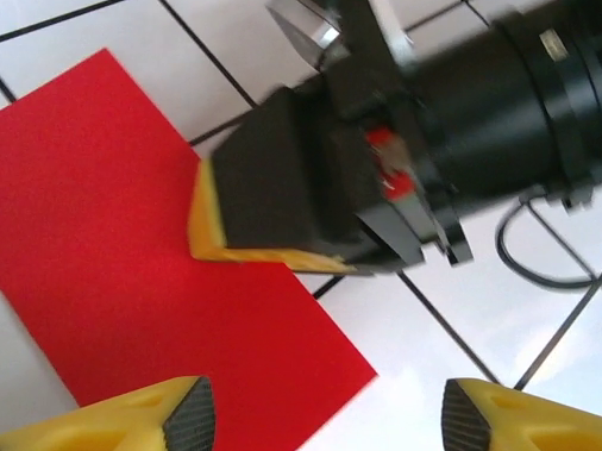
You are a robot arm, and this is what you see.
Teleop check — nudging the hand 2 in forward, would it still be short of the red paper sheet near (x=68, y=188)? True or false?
true
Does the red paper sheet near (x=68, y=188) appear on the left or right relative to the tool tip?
left
